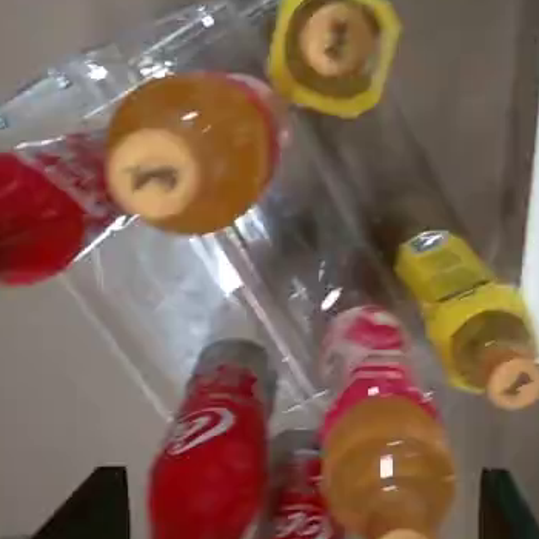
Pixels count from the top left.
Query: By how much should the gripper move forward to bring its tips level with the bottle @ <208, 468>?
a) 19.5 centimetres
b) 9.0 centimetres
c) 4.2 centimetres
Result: b) 9.0 centimetres
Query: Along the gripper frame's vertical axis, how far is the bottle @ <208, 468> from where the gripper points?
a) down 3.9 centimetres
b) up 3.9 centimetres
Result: a) down 3.9 centimetres
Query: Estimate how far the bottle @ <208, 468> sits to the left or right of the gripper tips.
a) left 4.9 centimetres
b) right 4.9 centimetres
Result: a) left 4.9 centimetres
